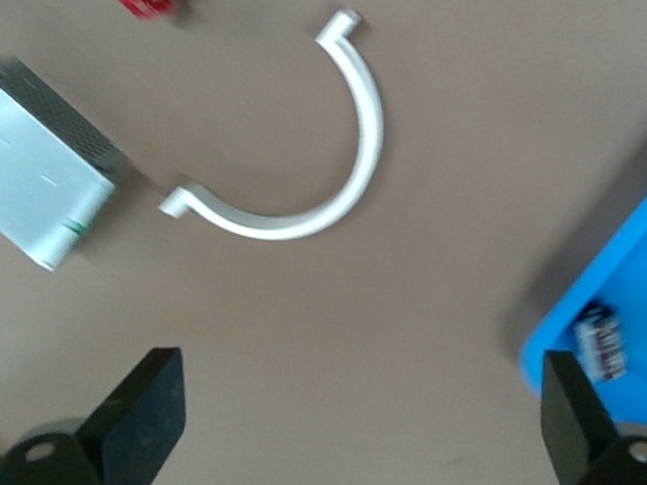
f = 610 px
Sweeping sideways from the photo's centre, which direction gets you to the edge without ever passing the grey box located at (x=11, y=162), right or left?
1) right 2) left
1
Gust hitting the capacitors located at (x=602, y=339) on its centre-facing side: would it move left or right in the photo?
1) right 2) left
1
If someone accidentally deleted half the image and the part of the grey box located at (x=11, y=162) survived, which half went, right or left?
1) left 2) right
2
